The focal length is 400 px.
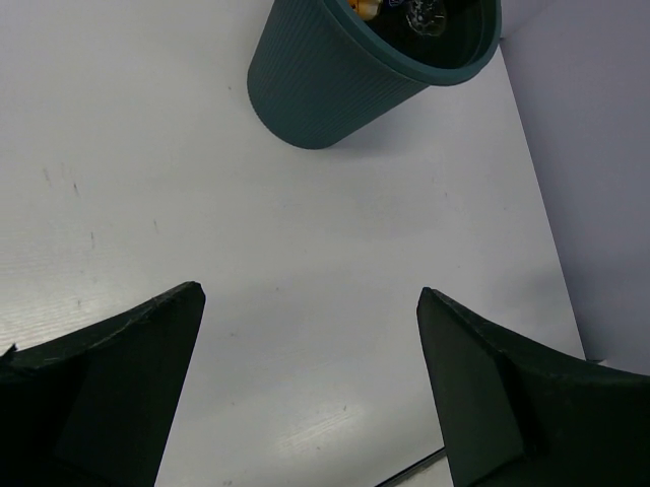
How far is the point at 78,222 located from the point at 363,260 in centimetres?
35.0

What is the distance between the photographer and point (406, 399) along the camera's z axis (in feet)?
1.85

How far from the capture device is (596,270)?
2.552 ft

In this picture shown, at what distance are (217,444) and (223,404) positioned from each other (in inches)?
1.68

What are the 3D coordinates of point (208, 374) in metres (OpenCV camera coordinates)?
(-0.130, 0.143, 0.444)

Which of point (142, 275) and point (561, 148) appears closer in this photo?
point (142, 275)

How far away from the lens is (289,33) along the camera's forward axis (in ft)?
1.22

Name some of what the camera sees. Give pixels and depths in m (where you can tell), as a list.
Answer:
- clear bottle (427, 15)
- bin (335, 82): 0.386 m

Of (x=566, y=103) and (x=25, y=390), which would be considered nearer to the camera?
(x=25, y=390)

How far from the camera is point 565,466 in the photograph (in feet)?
0.21

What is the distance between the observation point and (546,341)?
0.73 m

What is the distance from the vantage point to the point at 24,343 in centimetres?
37.2

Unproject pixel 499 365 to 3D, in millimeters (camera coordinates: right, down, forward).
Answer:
(36, 24, 81)

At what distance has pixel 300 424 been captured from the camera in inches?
19.05

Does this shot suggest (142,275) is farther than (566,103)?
No

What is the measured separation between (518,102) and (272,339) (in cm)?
73.5

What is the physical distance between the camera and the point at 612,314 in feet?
2.52

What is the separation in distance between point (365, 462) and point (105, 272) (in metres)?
0.39
